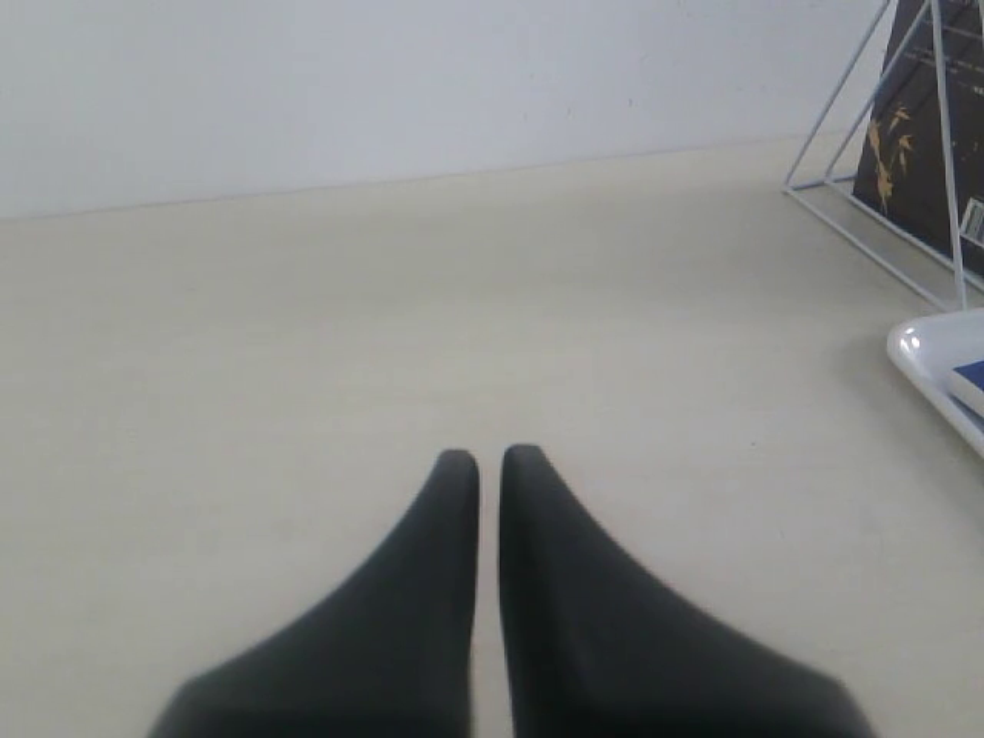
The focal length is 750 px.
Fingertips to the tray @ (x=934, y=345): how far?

37.0 centimetres, roughly.

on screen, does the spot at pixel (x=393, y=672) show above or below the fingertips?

In the picture, the spot at pixel (x=393, y=672) is below the fingertips.

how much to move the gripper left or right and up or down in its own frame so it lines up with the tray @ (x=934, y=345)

It's 23.4 centimetres right and 7.5 centimetres down.

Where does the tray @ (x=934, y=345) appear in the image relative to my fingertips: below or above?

The tray @ (x=934, y=345) appears above the fingertips in the image.

